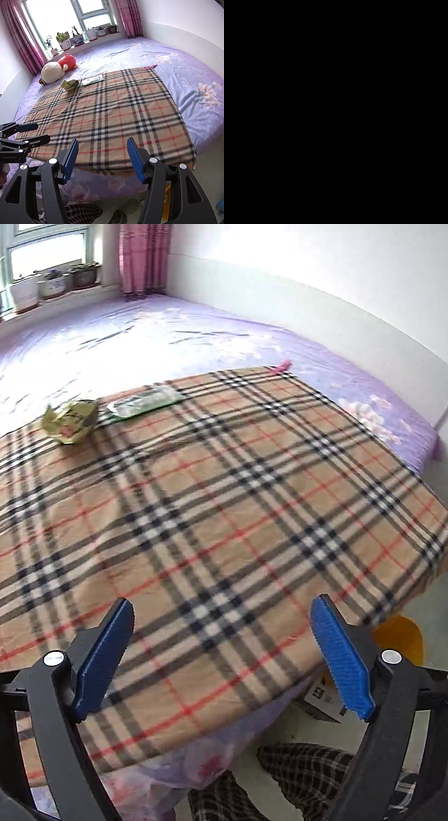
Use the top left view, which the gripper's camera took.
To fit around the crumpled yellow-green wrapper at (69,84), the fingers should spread 0.044 meters.
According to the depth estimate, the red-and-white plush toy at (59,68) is 1.099 meters from the camera.
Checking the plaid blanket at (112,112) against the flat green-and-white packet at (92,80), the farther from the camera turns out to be the flat green-and-white packet.
